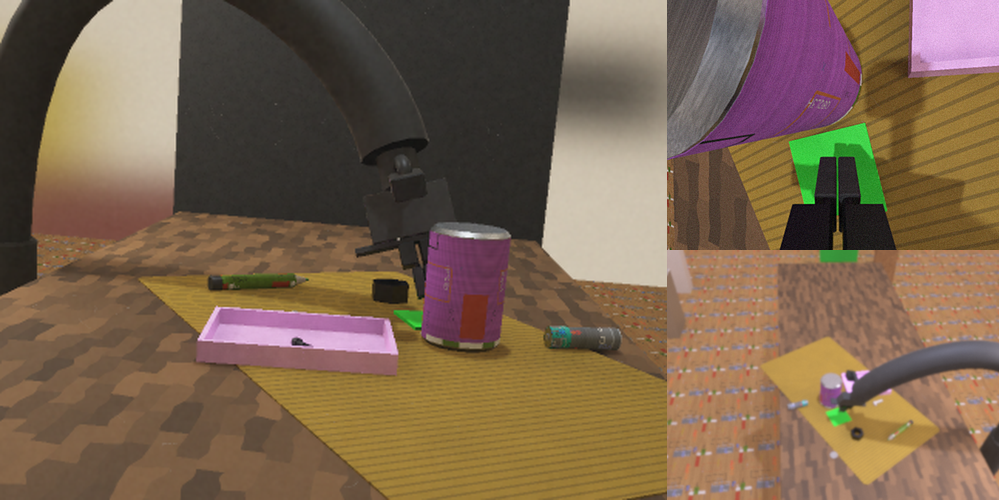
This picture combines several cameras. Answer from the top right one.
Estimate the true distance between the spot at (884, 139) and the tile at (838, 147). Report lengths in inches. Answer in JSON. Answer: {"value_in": 1.4}
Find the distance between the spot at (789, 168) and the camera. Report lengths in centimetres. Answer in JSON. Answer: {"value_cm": 15.2}
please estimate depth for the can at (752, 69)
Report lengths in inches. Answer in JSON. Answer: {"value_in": 1.2}
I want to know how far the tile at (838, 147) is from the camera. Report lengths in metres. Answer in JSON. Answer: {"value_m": 0.133}
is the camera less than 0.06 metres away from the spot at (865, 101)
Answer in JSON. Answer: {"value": false}
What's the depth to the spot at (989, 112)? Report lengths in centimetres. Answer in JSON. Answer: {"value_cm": 10.4}
